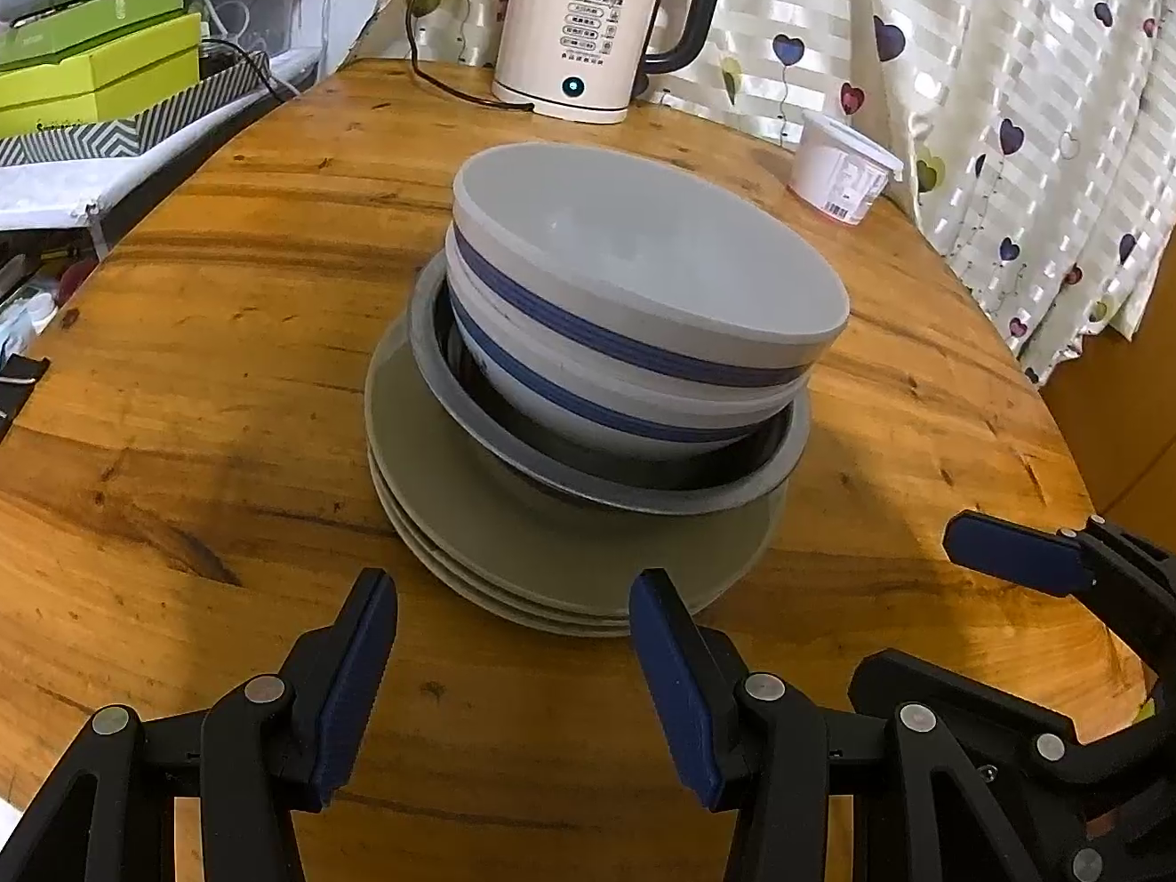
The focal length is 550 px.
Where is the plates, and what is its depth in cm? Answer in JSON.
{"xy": [555, 559], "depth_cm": 14.4}
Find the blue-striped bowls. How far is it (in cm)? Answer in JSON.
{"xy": [637, 307], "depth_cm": 9.6}
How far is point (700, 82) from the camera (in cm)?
55.5
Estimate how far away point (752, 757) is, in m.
0.065
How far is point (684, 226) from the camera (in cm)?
16.4
